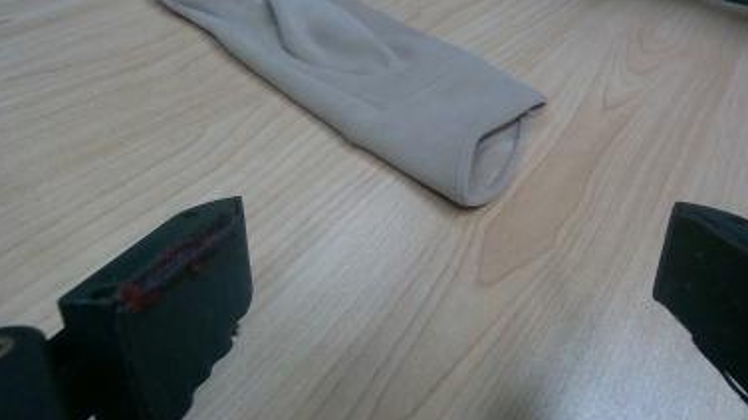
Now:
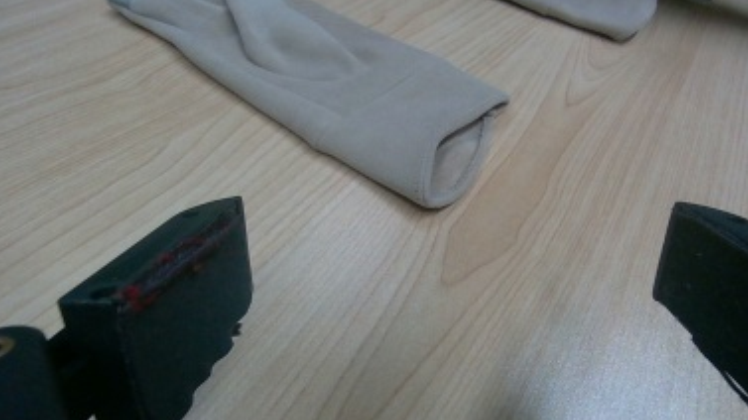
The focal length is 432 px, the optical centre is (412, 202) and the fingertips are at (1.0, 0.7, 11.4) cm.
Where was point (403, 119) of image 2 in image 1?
[440, 116]
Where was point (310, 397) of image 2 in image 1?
[345, 391]
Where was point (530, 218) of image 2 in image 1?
[568, 222]
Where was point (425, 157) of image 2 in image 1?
[463, 155]
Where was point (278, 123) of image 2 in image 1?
[315, 115]
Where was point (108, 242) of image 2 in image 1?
[145, 225]
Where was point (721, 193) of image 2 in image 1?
out of view
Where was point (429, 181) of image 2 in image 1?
[467, 179]
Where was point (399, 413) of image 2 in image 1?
[435, 412]
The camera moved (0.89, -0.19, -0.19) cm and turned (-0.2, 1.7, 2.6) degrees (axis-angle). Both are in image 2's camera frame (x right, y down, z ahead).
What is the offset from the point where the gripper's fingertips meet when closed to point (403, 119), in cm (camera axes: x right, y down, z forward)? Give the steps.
In image 1: (440, 116)
Lens distortion: small
Without the rotation = (440, 116) rotated by (0.2, -1.7, -2.6) degrees = (423, 114)
Parallax in x = 423 - 403 = 20 px
Pixels from centre = 423 - 412 = 11 px
Depth = (focal length * move right - pixels from centre * move ahead) / parallax = (432 * 0.89 - 11 * (-0.19)) / 20 = (384.48 - (-2.09)) / 20 = 386.57 / 20 = 19.3 cm
Right of the camera = (x - centre x) * depth / focal length = (403 - 412) * 19.3 / 432 = -0.4 cm
Down from the camera = (y - centre y) * depth / focal length = (119 - 202) * 19.3 / 432 = -3.7 cm
From the fingertips = (right, down, depth) - fingertips = (-0.4, -3.7, 19.3) - (1.0, 0.7, 11.4) = (-1.4, -4.4, 7.9) cm
Between the fingers? no
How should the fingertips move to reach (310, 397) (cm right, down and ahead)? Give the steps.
In image 1: (345, 391)
Lens distortion: small
Without the rotation = (345, 391) rotated by (0.2, -1.7, -2.6) degrees = (341, 393)
Parallax in x = 341 - 310 = 31 px
Pixels from centre = 341 - 412 = -71 px
Depth = (focal length * move right - pixels from centre * move ahead) / parallax = (432 * 0.89 - (-71) * (-0.19)) / 31 = (384.48 - 13.49) / 31 = 370.99 / 31 = 12.0 cm
Right of the camera = (x - centre x) * depth / focal length = (310 - 412) * 12.0 / 432 = -2.8 cm
Down from the camera = (y - centre y) * depth / focal length = (397 - 202) * 12.0 / 432 = 5.4 cm
From the fingertips = (right, down, depth) - fingertips = (-2.8, 5.4, 12.0) - (1.0, 0.7, 11.4) = (-3.8, 4.7, 0.6) cm
Between the fingers? no
